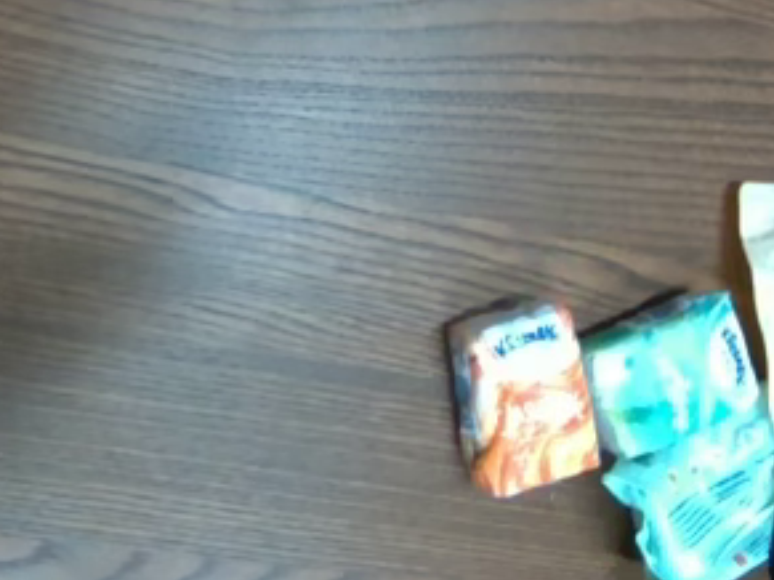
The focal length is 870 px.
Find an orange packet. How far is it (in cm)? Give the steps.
Pixel: (519, 384)
Edges: (505, 306), (536, 484)
Span in pixels = √((536 − 505)² + (484 − 306)²) = 181 px
Physical span ≈ 7.7 cm
Depth = focal length × physical span ÷ span in pixels = 870 × 7.7 ÷ 181 = 37.0 cm
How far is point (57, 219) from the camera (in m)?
0.351
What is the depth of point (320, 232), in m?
0.374
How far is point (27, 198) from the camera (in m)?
0.349
